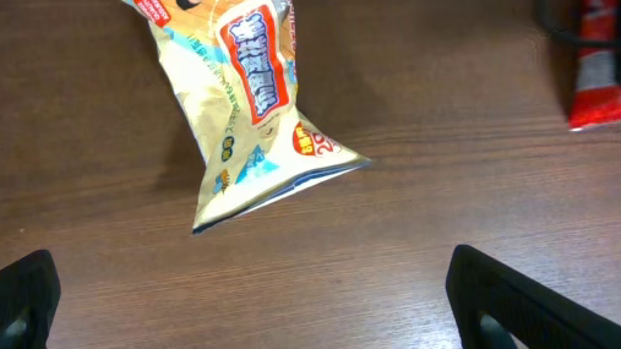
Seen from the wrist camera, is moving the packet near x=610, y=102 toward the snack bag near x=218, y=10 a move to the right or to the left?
left
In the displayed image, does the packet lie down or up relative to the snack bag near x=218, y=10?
down
